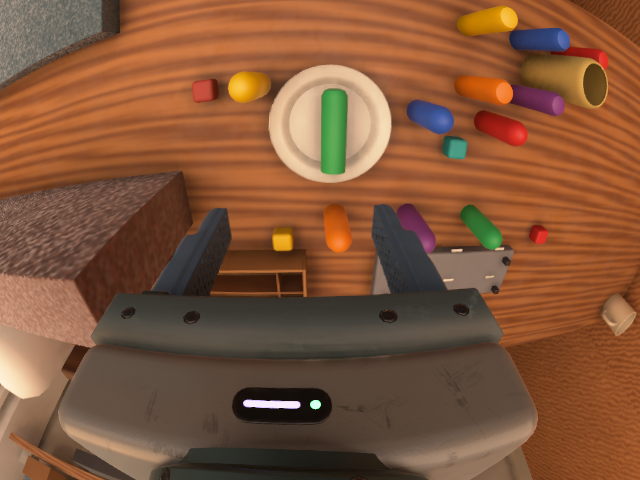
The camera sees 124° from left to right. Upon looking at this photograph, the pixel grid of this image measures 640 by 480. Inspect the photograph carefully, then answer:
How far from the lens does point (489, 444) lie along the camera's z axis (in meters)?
0.04

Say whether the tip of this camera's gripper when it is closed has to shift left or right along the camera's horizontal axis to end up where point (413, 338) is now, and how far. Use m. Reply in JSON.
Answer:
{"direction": "right", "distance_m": 0.033}

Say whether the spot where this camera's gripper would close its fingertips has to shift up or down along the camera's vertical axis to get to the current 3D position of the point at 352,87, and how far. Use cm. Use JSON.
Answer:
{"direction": "up", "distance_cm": 16.1}

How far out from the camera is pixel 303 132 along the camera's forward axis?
332mm

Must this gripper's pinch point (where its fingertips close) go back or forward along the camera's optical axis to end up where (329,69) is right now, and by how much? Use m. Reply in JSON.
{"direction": "forward", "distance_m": 0.120}

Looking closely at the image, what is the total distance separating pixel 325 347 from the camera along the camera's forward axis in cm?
6.3

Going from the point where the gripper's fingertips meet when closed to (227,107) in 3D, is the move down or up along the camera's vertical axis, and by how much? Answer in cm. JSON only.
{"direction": "up", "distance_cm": 14.7}

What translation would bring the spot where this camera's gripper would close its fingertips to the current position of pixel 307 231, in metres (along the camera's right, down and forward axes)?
(-0.006, -0.001, 0.244)

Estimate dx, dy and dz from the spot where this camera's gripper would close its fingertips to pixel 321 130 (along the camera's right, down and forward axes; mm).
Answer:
(12, -106, 138)

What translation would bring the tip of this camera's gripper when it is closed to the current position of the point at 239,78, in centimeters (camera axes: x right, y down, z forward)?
(-5.9, -12.9, 6.0)

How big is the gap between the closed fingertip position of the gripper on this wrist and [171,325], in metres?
0.10

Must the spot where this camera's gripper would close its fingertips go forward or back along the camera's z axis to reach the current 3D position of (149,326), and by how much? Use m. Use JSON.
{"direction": "back", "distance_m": 0.097}

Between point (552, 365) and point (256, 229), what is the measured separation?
122.7cm

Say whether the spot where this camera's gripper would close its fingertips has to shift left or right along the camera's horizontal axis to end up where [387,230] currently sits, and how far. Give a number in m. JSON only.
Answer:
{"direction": "right", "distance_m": 0.042}

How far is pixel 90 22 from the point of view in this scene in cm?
20.4

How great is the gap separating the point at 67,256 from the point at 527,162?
1.841ft

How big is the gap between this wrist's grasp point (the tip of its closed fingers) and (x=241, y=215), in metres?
0.25

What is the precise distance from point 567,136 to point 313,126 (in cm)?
39.7

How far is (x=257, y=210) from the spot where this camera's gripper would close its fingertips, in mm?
238

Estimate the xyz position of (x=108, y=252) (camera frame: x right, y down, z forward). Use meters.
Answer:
(-0.175, 0.010, 0.202)
